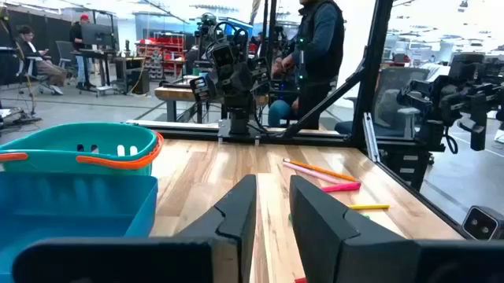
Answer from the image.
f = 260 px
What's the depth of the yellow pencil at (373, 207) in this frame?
about 469 millimetres
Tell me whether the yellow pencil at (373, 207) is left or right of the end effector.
right
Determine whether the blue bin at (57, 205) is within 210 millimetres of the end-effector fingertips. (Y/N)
N
